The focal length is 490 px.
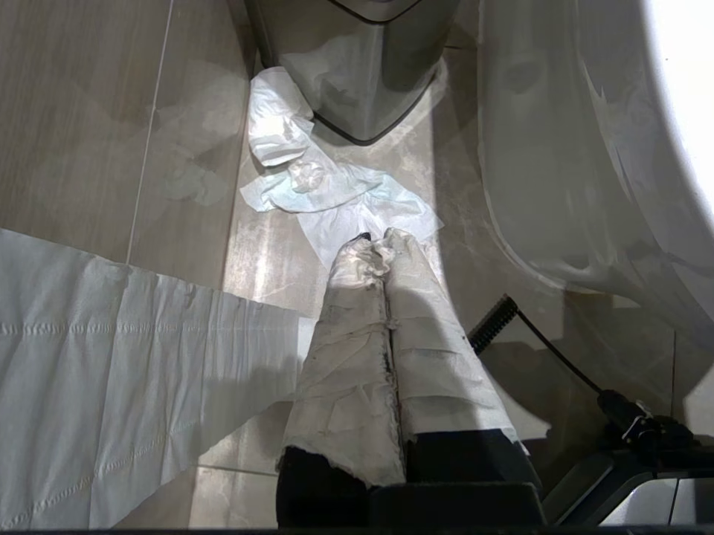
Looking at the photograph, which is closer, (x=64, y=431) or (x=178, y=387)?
(x=64, y=431)

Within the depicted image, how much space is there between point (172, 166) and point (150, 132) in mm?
58

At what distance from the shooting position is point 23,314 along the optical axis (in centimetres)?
13.0

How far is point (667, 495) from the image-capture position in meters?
0.417

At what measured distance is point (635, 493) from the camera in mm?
418

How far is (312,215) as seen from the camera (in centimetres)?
68.2

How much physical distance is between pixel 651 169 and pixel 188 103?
39.6 cm

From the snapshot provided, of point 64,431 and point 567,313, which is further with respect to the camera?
point 567,313

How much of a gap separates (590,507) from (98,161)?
1.578 ft

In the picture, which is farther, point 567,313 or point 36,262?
point 567,313

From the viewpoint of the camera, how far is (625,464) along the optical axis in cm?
44.6

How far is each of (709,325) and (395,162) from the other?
1.611ft

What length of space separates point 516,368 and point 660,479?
28.0 cm

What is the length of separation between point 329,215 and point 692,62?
0.472 metres

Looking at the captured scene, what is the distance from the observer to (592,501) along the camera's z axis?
434mm

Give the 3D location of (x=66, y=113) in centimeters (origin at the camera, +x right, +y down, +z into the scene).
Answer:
(-16.5, -8.8, 27.1)

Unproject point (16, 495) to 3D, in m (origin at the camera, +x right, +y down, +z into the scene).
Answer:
(-0.098, 0.066, 0.135)

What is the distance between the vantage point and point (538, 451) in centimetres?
68.0

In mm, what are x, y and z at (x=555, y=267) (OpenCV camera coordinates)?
(268, -1, 667)

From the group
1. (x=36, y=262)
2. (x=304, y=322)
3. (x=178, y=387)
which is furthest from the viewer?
(x=304, y=322)

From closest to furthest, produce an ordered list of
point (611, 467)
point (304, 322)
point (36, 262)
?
point (36, 262) < point (611, 467) < point (304, 322)

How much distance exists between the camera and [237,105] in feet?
2.129

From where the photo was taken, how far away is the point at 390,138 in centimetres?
72.6
